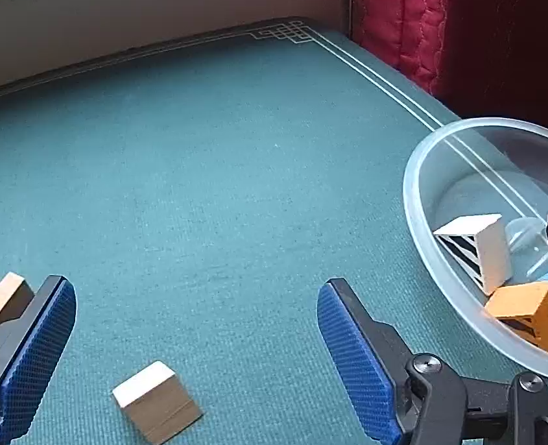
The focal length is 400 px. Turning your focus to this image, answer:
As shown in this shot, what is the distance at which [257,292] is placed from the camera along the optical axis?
0.227m

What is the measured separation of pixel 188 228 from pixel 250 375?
11.0 centimetres

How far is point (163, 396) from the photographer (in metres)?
0.166

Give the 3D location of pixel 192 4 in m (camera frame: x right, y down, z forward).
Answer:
(-0.099, -0.286, 0.461)

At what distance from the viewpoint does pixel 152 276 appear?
0.232 meters

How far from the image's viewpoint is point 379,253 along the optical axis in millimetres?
247

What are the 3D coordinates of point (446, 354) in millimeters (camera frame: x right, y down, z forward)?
(97, 73, 198)

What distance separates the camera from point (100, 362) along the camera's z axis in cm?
19.0

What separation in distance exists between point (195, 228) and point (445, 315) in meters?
0.168

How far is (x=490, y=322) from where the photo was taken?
0.171 meters

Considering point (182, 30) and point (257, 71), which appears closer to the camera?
point (257, 71)

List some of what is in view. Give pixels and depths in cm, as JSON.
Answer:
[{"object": "block", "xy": [157, 402], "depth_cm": 16.4}]

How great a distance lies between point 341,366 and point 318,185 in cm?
19.9

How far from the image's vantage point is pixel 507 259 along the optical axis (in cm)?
22.6

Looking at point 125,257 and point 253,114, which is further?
point 253,114

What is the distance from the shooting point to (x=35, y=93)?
15.69 inches

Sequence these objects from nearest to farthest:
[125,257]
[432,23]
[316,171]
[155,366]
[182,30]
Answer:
1. [155,366]
2. [125,257]
3. [316,171]
4. [432,23]
5. [182,30]

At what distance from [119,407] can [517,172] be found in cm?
33.8
